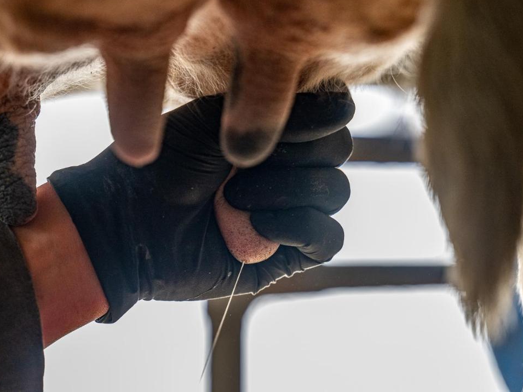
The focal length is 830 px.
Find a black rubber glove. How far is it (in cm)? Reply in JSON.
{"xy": [179, 205], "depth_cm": 34.5}
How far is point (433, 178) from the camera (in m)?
0.22
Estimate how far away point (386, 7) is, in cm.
21.7
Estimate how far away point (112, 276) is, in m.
0.33
